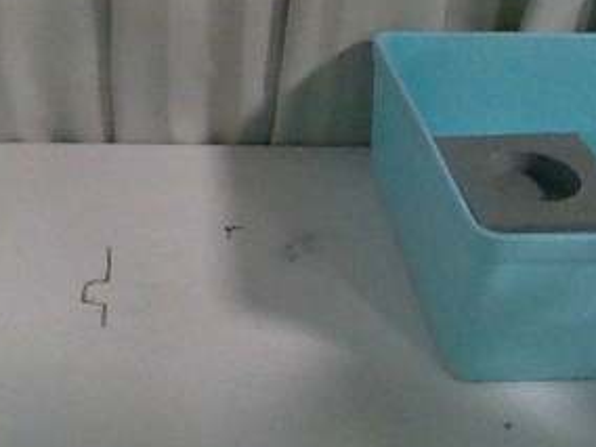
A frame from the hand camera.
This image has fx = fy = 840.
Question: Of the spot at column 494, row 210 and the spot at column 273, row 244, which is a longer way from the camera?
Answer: The spot at column 273, row 244.

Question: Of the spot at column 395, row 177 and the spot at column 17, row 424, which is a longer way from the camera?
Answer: The spot at column 395, row 177.

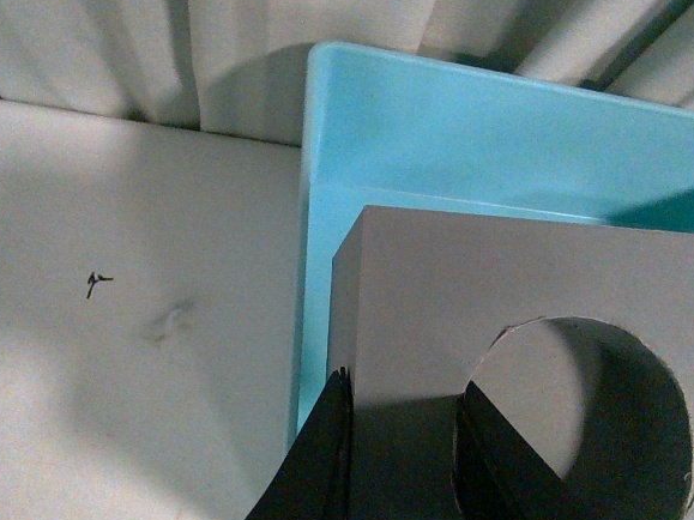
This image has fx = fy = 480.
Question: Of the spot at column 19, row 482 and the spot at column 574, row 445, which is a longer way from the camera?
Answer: The spot at column 19, row 482.

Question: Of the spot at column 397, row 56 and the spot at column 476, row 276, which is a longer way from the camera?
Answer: The spot at column 397, row 56.

